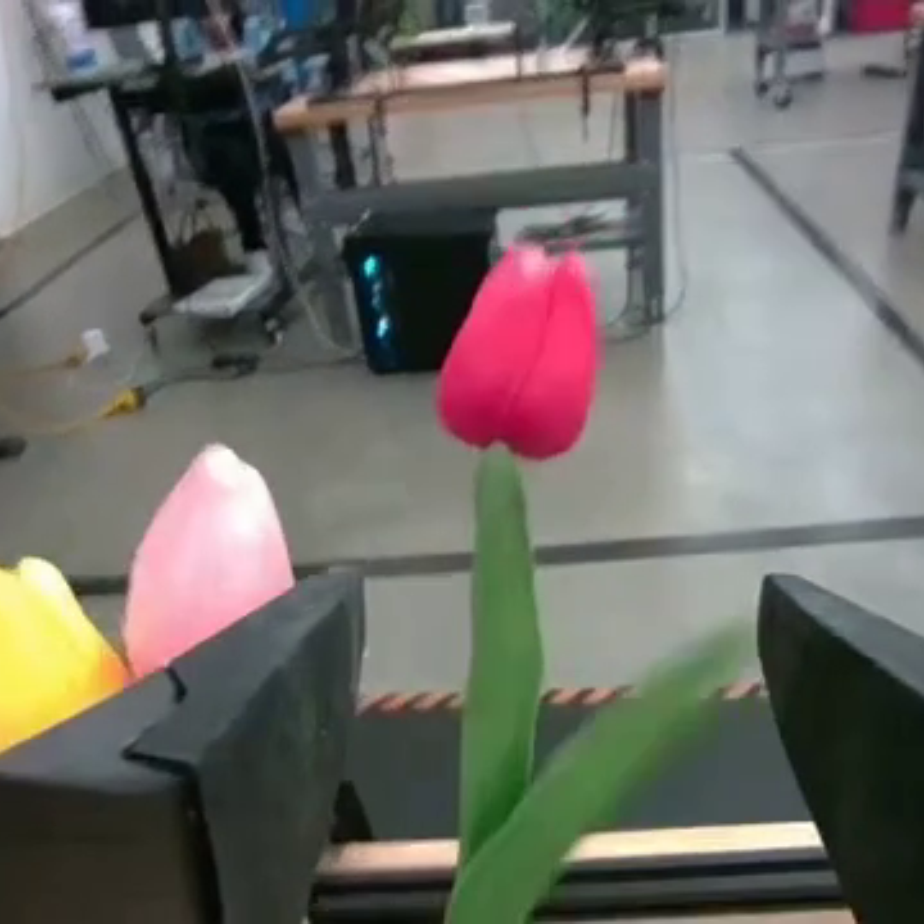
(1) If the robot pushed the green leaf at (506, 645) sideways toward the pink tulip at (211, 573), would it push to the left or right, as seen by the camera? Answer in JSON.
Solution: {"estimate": "left"}
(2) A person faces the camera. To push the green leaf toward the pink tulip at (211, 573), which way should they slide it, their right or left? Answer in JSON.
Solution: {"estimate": "right"}
